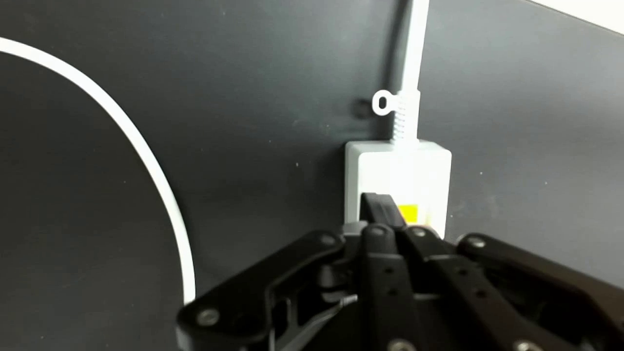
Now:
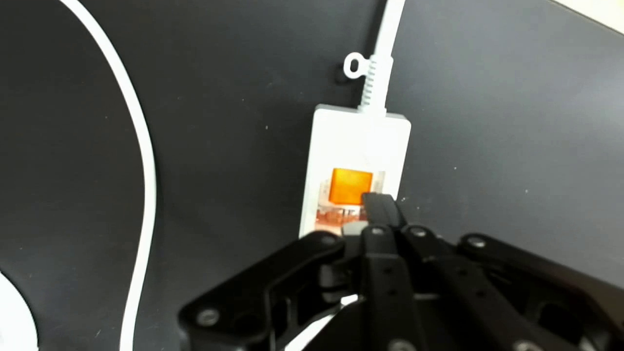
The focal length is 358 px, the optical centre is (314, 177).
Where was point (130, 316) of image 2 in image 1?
out of view
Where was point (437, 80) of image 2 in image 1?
[453, 101]
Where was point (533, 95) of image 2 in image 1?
[540, 103]
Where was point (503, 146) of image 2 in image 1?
[519, 153]
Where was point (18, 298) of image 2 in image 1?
out of view
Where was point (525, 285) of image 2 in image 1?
on the gripper
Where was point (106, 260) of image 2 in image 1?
[141, 334]
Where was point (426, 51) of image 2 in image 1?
[441, 76]
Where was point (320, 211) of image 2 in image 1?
hidden
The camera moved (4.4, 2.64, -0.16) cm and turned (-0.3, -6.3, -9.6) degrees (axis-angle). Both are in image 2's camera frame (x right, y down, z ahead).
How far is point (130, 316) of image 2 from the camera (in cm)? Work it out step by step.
Match in image 1: out of view, so can't triangulate
Depth ≈ 26.2 cm
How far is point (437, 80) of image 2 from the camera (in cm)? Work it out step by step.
Match in image 1: (453, 101)
Lens distortion: small
Without the rotation = (453, 101) rotated by (0.3, 6.3, 9.6) degrees = (512, 124)
Parallax in x = 512 - 437 = 75 px
Pixels from centre = 512 - 314 = 198 px
Depth = (focal length × move right - pixels from centre × move ahead) / parallax = (358 × 4.4 - 198 × (-0.16)) / 75 = (1575.2 - (-31.68)) / 75 = 1606.88 / 75 = 21.4 cm
